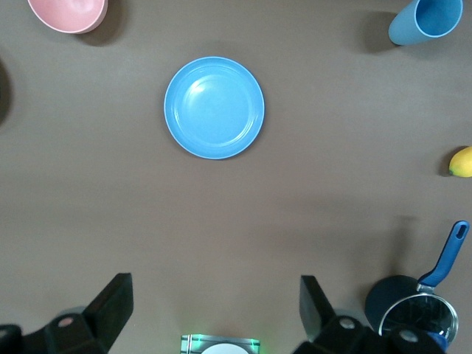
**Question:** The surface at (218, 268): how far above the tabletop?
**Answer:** 0.0 cm

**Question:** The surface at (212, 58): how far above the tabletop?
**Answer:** 1.9 cm

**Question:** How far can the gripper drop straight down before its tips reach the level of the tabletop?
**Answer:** 45.4 cm

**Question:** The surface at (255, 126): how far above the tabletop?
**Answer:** 1.6 cm

